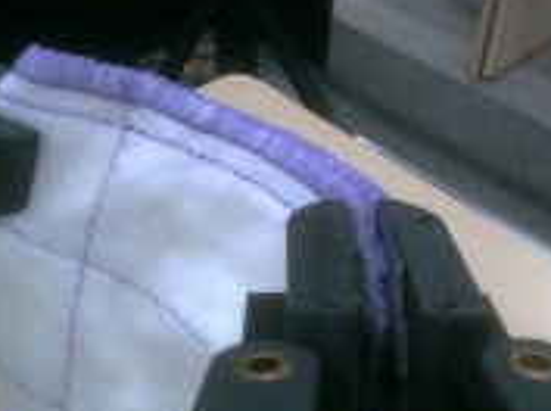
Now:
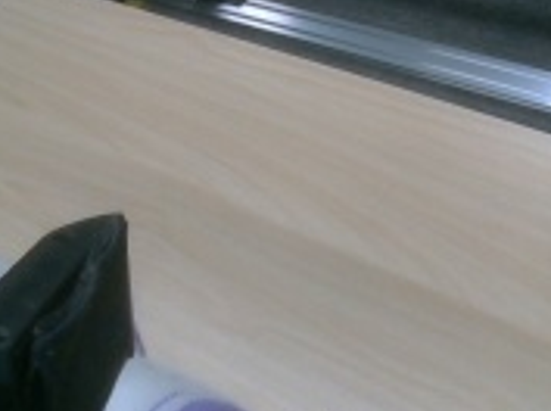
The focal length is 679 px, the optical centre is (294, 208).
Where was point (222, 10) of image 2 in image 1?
hidden
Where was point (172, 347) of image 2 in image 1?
hidden
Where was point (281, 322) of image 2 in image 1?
hidden
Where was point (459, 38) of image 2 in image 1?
[535, 227]
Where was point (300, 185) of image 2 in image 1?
hidden
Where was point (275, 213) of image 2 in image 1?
hidden
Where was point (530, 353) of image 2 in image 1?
out of view
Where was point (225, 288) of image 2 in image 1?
hidden
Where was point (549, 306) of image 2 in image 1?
out of view
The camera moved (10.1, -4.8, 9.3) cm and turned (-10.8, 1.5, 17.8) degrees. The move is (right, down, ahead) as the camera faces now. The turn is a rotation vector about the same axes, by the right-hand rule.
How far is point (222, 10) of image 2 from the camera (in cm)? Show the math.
In image 1: hidden, so can't triangulate
Depth by eye: about 147.6 cm
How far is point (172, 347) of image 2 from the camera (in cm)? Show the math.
In image 1: hidden, so can't triangulate
Depth by eye: about 34.9 cm
